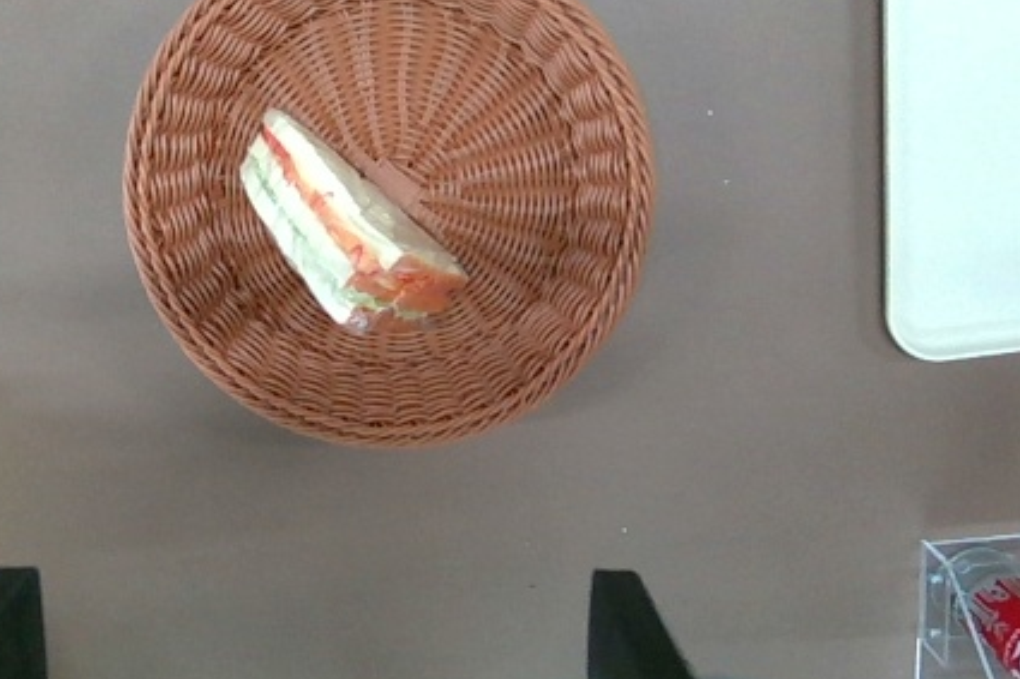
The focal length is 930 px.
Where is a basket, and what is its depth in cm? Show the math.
Pixel: (416, 44)
Opposite edges: (126, 183), (651, 183)
Size in the image = 651 - 126 = 525 px
Physical size ≈ 28.8 cm
Depth = focal length × physical size / size in the image = 930 × 28.8 / 525 = 51.0 cm
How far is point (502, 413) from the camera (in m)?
0.534
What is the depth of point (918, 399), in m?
0.588
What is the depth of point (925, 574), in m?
0.617
